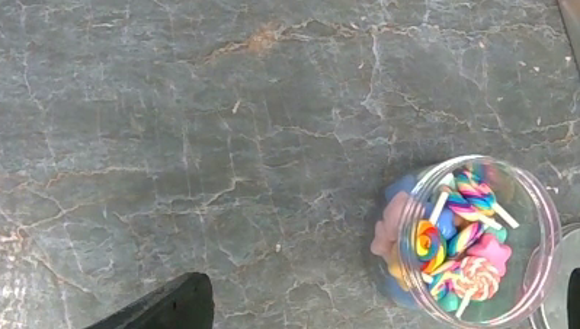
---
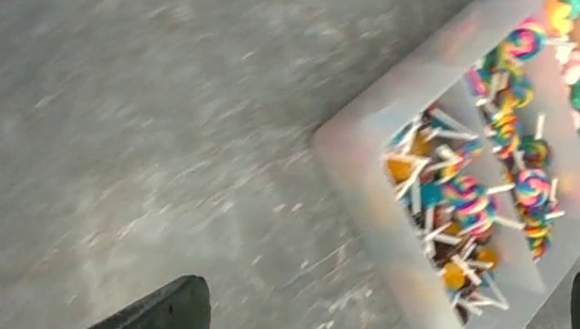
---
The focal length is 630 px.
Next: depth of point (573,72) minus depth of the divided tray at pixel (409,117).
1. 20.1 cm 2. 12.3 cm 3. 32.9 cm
2.
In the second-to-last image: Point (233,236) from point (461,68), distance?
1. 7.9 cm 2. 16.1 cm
2.
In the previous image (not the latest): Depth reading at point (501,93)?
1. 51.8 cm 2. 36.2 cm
2.
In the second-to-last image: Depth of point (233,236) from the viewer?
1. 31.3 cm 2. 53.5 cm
1.
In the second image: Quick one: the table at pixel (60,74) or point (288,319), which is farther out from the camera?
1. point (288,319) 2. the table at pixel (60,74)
1.
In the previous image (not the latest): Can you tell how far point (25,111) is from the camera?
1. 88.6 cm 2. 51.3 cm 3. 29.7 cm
3.
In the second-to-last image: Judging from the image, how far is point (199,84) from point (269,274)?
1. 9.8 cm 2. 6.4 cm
1.
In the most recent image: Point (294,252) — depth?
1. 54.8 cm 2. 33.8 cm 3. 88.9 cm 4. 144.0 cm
2.
